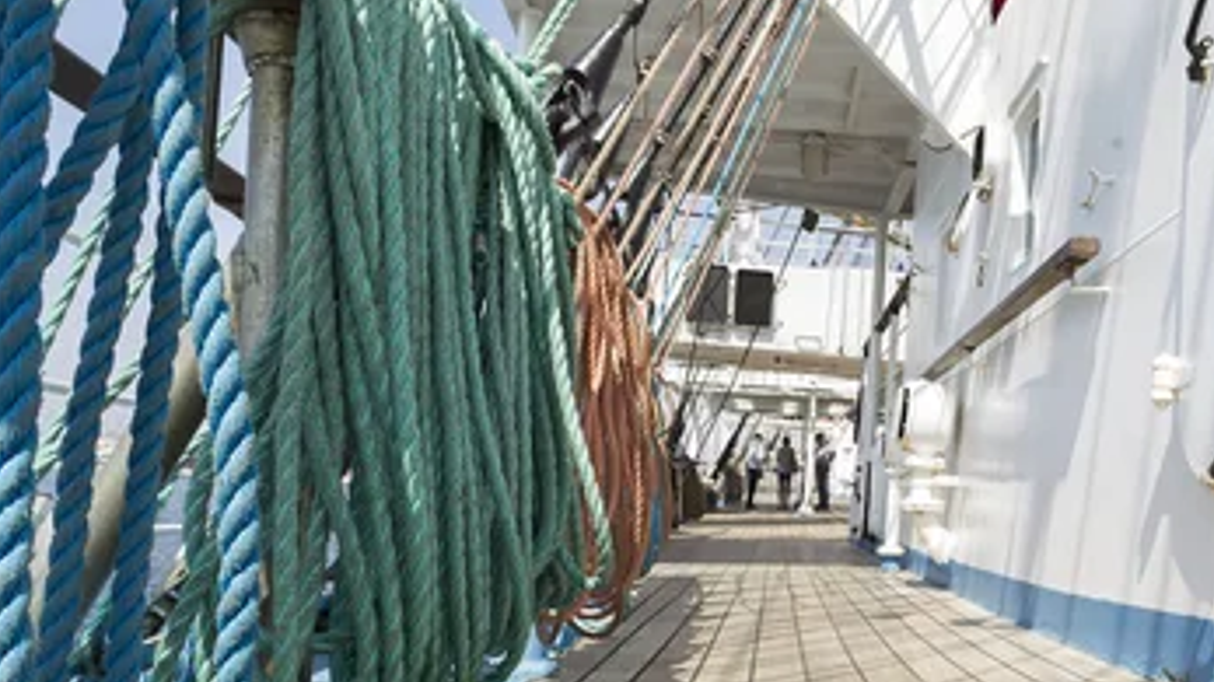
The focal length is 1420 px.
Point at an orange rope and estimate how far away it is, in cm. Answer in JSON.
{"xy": [613, 424], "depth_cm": 251.2}
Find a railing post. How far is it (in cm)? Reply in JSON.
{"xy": [267, 229], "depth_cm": 161.4}
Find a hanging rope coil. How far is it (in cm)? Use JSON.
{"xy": [404, 379], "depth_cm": 158.3}
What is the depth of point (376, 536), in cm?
158.4
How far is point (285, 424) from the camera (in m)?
1.471
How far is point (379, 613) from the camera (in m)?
1.625
